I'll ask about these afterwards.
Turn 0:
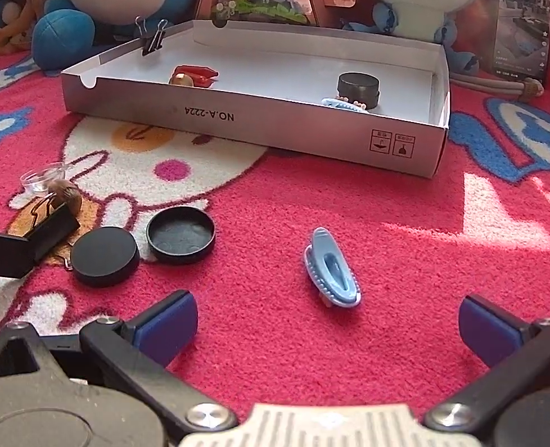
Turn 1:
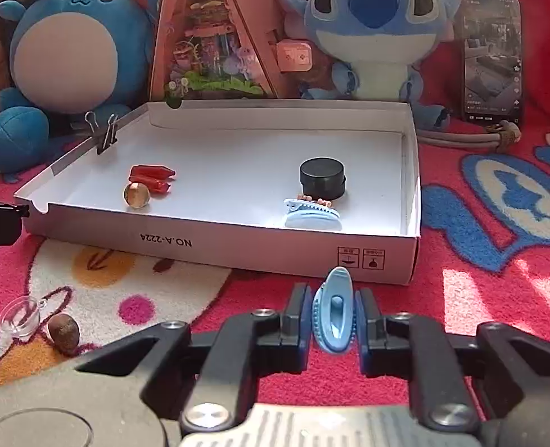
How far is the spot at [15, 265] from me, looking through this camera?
27.9 centimeters
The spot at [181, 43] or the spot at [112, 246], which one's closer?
the spot at [112, 246]
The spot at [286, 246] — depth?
23.6 centimeters
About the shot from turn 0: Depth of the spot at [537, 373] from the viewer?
6.3 centimeters
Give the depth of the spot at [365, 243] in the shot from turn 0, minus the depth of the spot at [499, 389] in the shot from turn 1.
13.5 centimeters
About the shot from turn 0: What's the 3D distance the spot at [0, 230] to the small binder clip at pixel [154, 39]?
27.7 centimeters
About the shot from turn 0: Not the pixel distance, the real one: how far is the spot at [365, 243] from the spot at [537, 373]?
13.9 centimeters
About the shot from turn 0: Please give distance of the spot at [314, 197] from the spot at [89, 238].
12.2 centimeters
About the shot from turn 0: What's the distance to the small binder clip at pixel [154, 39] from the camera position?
39.8 centimeters
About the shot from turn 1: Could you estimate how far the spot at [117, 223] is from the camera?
26.4 centimeters
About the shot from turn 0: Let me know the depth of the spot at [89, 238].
18.9 centimeters
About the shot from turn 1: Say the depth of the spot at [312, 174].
30.6 centimeters
